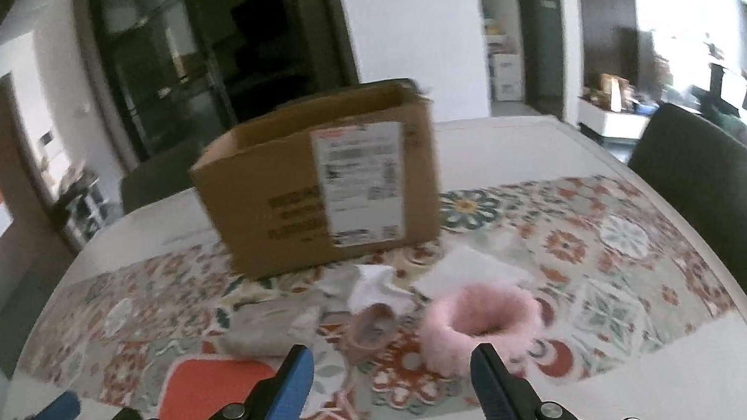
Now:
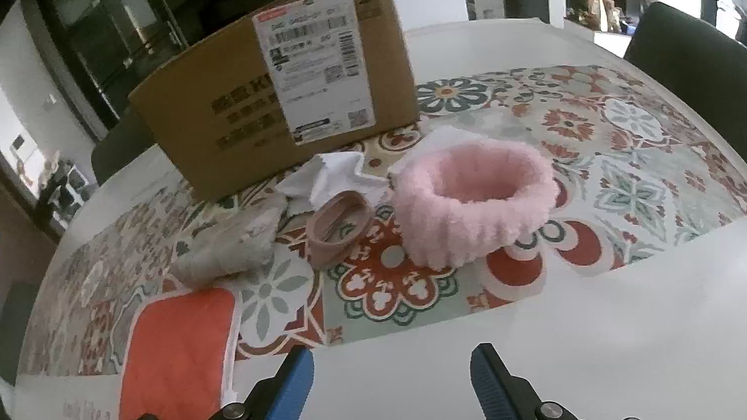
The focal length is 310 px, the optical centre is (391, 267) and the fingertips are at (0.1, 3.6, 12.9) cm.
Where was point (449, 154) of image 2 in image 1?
[464, 291]
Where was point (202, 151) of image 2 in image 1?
[251, 235]
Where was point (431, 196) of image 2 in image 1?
[448, 331]
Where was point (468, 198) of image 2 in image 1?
[475, 325]
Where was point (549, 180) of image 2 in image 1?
[537, 319]
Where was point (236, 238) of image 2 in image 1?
[285, 329]
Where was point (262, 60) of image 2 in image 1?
[316, 172]
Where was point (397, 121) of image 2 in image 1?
[421, 237]
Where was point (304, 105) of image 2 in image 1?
[347, 216]
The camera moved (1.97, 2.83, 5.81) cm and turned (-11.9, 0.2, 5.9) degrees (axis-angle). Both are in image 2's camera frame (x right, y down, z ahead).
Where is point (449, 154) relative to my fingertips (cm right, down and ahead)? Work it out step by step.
In image 1: (464, 291)
Lens distortion: too large to triangulate
Depth ≈ 15.8 cm
Right of the camera ≈ 3.2 cm
Down from the camera ≈ -6.1 cm
Offset = (right, down, depth) − fingertips = (3.2, -6.1, 15.8) − (0.1, 3.6, 12.9) = (3.1, -9.7, 2.9) cm
Between the fingers? no
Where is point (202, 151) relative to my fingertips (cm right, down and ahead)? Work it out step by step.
In image 1: (251, 235)
Lens distortion: too large to triangulate
Depth ≈ 22.7 cm
Right of the camera ≈ -17.1 cm
Down from the camera ≈ -10.5 cm
Offset = (right, down, depth) − fingertips = (-17.1, -10.5, 22.7) − (0.1, 3.6, 12.9) = (-17.2, -14.1, 9.8) cm
Between the fingers? no
